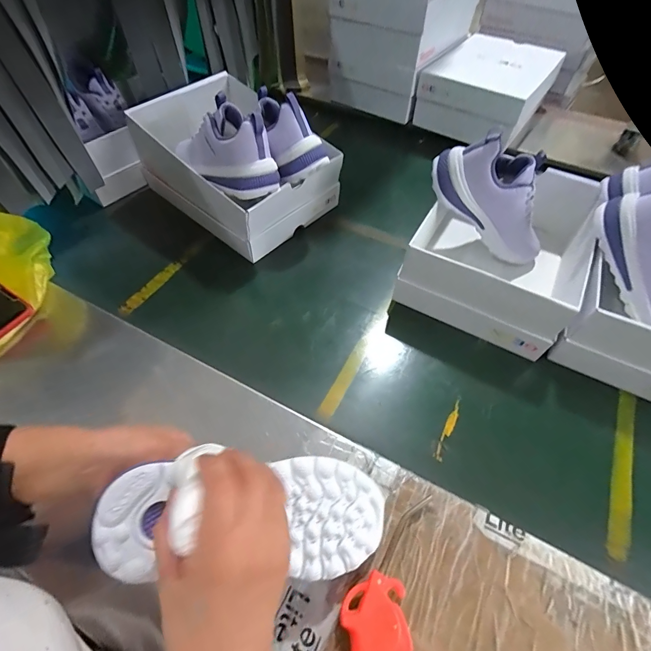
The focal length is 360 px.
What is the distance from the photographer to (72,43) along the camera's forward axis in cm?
61.1

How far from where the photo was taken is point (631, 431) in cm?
47.0

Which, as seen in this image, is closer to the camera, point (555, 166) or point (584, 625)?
point (584, 625)

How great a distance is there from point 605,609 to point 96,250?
32.91 inches

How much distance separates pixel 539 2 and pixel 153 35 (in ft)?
3.314

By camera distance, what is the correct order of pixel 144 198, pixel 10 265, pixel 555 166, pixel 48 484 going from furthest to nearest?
pixel 144 198 → pixel 555 166 → pixel 10 265 → pixel 48 484

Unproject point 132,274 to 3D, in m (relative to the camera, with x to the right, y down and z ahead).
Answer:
(-0.327, -0.087, 0.616)

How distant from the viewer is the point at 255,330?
55.6 centimetres

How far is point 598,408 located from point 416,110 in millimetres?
726

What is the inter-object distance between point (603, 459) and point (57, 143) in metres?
0.891

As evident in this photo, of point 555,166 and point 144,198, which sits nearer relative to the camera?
point 555,166

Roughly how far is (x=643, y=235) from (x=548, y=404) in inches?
10.01

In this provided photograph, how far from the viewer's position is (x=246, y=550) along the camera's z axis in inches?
8.13

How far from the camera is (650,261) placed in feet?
1.567

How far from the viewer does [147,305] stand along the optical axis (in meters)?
0.569

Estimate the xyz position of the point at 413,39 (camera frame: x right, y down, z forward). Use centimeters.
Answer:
(18.2, -58.8, 74.8)

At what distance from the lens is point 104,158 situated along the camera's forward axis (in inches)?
25.85

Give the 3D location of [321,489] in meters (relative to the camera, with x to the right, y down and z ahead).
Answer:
(-0.003, 0.145, 0.321)

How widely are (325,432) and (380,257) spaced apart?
340 millimetres

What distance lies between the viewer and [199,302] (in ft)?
1.915

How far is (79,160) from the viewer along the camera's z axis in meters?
0.603

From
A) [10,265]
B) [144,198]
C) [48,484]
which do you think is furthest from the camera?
[144,198]

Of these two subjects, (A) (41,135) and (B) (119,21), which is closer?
(A) (41,135)
